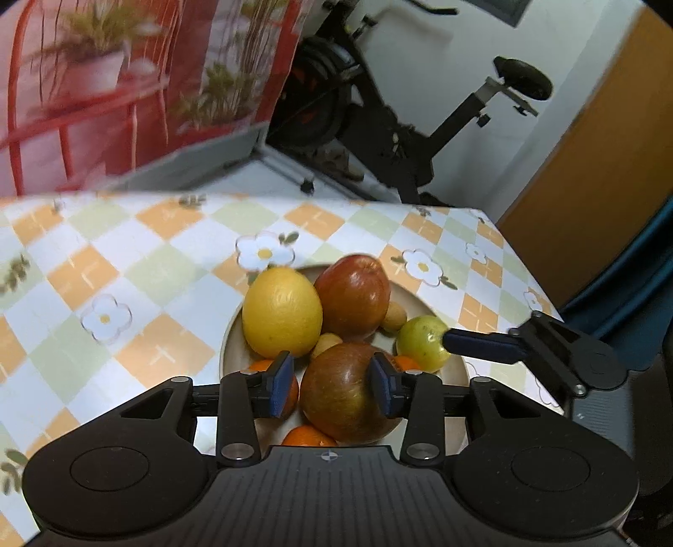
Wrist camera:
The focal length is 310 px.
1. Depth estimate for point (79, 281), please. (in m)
Approximately 0.20 m.
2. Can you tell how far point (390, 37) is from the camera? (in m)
Approximately 1.00 m.
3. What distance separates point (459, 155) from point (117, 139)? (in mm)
Approximately 1251 mm.
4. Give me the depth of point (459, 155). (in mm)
Approximately 1190 mm.
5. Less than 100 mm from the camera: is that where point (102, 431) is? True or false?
True.
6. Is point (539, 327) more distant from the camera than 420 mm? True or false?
False.
